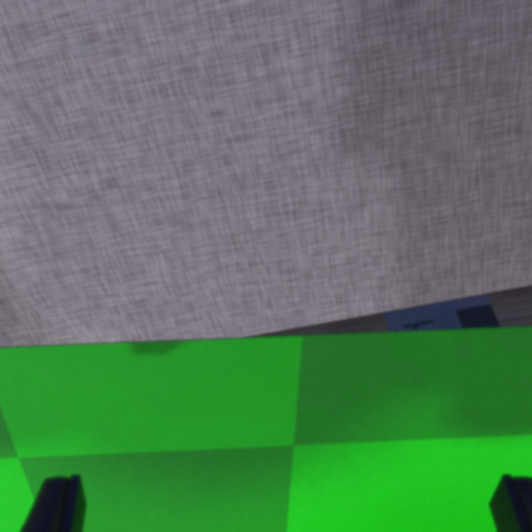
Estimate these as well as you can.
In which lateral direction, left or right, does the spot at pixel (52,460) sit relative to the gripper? left
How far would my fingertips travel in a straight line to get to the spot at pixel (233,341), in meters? 0.028
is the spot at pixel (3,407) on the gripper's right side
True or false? False
